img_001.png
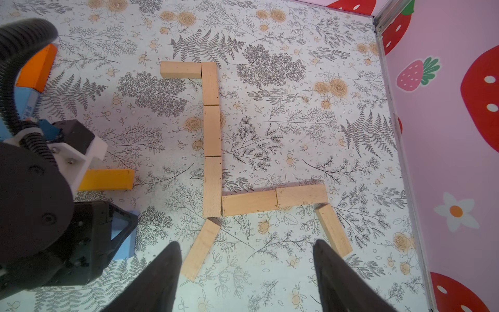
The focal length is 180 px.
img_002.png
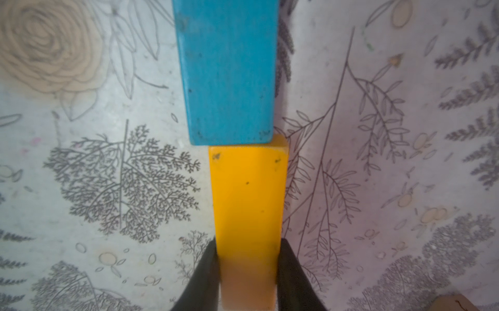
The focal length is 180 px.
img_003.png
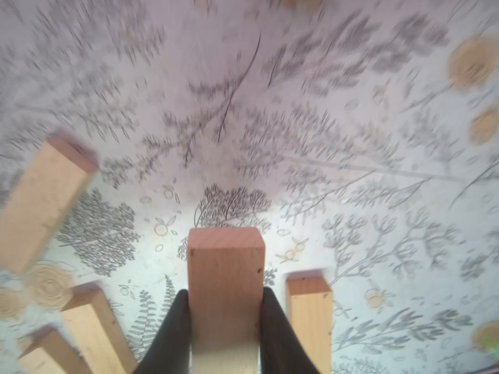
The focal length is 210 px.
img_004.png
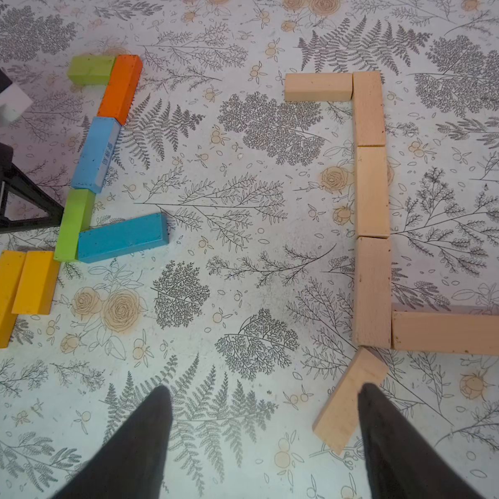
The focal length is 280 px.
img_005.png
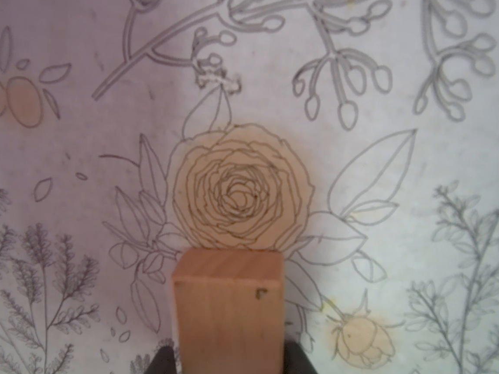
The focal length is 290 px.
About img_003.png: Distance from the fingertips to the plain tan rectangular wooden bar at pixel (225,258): 3.4 cm.
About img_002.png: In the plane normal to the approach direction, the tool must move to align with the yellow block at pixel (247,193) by 0.0 cm left and 4.2 cm up.
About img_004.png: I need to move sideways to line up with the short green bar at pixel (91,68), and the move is 22.4 cm left.
